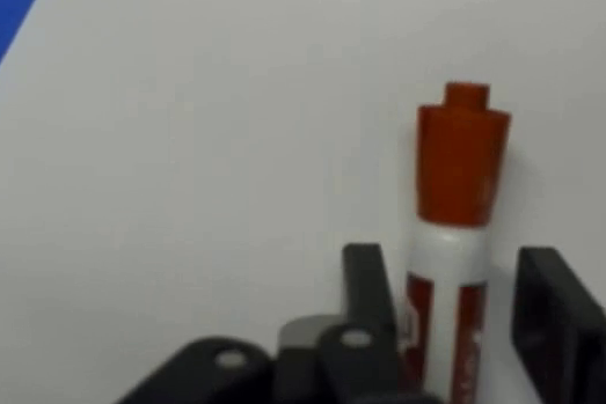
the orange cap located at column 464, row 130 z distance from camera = 6 inches
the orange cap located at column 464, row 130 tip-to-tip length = 1 inch
